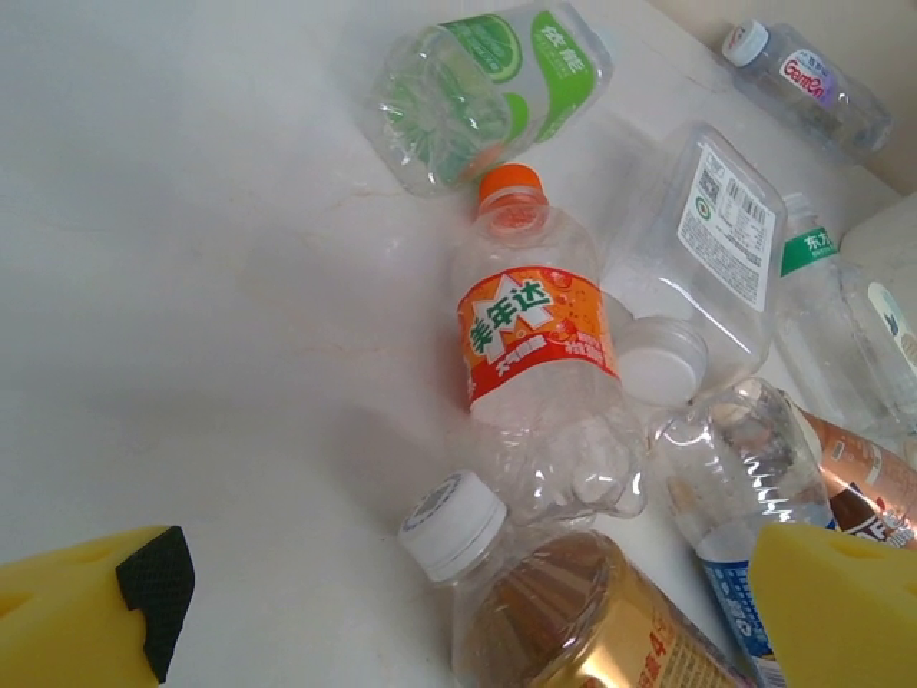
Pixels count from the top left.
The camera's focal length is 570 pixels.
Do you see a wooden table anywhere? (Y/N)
N
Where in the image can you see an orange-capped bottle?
(535, 321)
